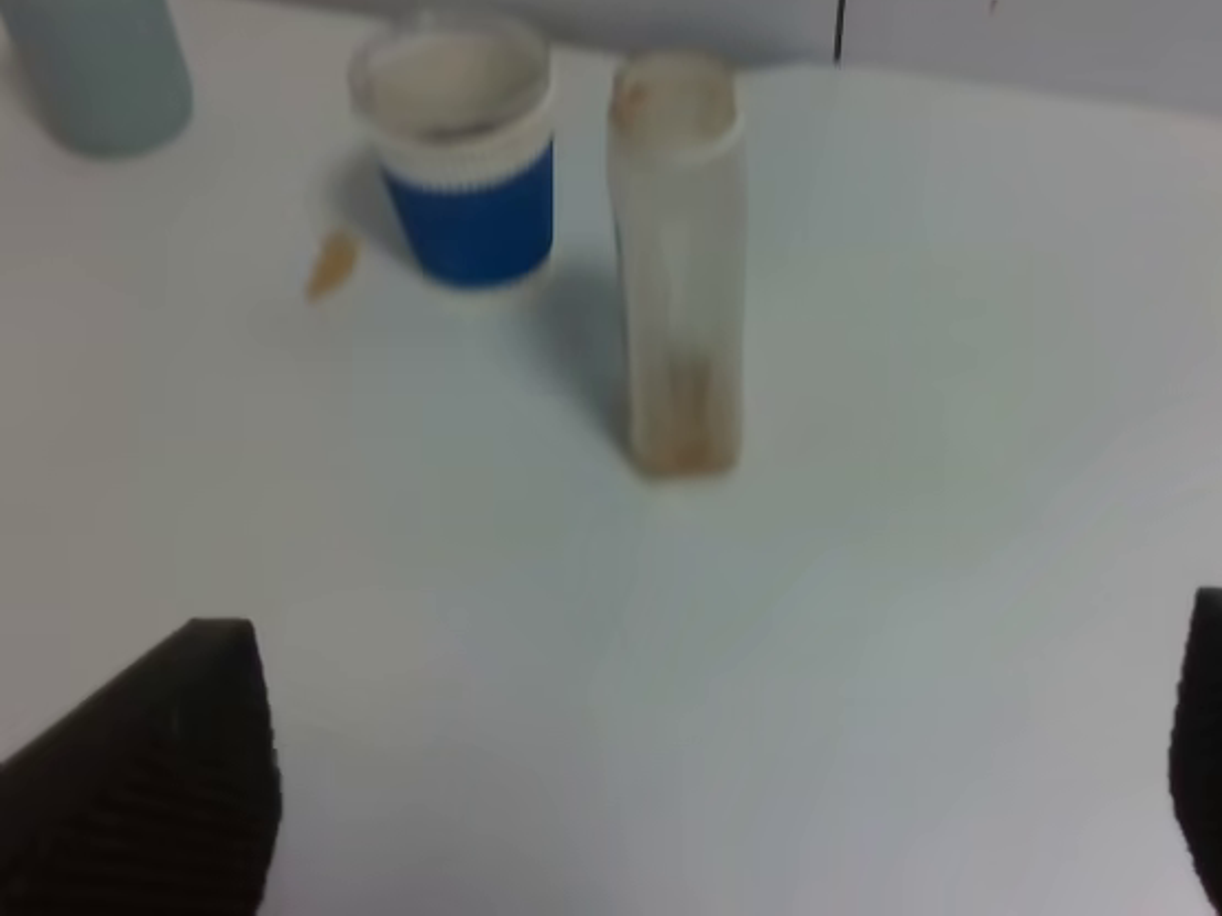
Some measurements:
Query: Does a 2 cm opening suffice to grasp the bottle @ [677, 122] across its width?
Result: no
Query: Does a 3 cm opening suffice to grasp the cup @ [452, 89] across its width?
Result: no
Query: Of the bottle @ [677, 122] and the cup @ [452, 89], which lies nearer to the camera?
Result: bottle
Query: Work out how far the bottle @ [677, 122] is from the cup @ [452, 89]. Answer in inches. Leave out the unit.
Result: 6.1
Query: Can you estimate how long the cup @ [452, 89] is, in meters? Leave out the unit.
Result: 0.105
